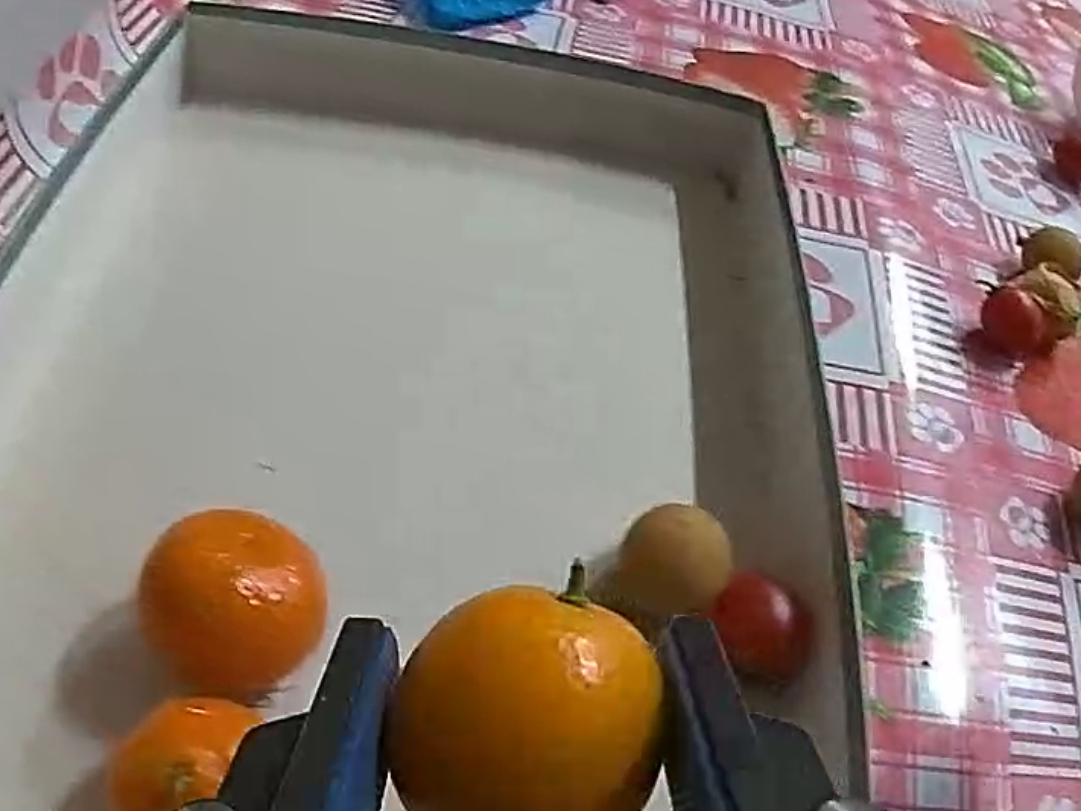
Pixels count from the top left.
Query: Swinging the camera to the right, is the cherry tomato at pixel <770, 633> lost from view earlier or later than the middle of the current shot? Return JSON.
Result: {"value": "later"}
Query: In normalised coordinates running from -1 at the right edge to +1 at the left edge, is the cherry tomato at pixel <770, 633>'s horizontal coordinate positive or negative? Return JSON.
Result: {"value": "negative"}
